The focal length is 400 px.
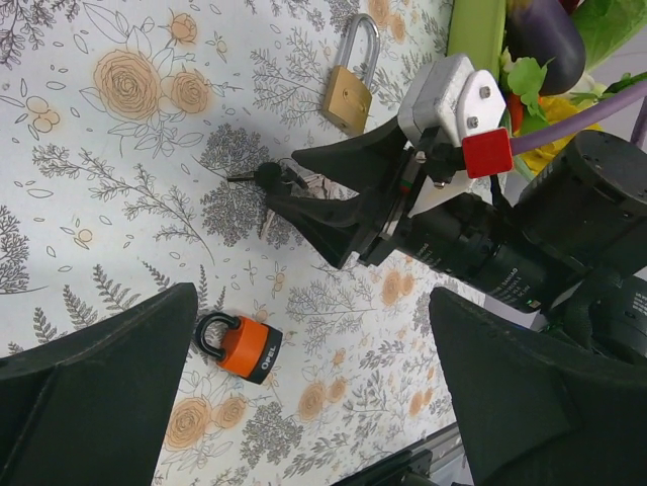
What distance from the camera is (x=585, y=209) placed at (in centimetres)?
20.3

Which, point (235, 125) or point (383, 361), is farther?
point (383, 361)

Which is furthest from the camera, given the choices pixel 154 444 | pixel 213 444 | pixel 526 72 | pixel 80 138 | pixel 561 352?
pixel 526 72

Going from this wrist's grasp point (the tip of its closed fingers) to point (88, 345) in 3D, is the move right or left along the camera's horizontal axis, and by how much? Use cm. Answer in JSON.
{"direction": "left", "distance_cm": 4.9}

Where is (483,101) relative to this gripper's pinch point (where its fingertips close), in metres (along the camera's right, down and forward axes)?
(0.082, -0.087, 0.039)

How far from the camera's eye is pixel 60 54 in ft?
0.679

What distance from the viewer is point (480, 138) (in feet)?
0.550

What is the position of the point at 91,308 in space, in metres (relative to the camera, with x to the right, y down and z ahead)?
(-0.134, 0.037, 0.235)

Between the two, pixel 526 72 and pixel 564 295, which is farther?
pixel 526 72

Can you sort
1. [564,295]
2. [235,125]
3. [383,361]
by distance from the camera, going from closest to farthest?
[564,295] → [235,125] → [383,361]

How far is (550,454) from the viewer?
0.073 m

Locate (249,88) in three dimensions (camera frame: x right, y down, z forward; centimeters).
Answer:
(-5.0, -12.0, 30.0)

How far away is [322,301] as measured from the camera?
400 millimetres

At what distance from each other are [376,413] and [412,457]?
0.156 metres

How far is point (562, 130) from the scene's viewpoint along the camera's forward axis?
182 millimetres

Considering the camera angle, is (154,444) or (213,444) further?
(213,444)

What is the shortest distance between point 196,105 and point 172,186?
58 millimetres

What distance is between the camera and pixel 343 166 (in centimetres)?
30.7

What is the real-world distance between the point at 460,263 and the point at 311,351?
0.635 ft

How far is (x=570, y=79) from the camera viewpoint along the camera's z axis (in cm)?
47.0

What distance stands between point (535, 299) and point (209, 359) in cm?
23.6

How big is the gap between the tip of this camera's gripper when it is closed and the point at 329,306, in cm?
26.3

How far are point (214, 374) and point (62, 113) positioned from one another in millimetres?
206

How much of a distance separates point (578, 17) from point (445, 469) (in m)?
0.758

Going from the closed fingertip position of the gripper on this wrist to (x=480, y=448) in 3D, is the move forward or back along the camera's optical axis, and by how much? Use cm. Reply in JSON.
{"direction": "back", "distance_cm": 4.6}

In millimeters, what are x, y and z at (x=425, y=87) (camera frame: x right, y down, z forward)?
(52, -76, 188)

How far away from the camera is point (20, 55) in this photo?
19.5 cm
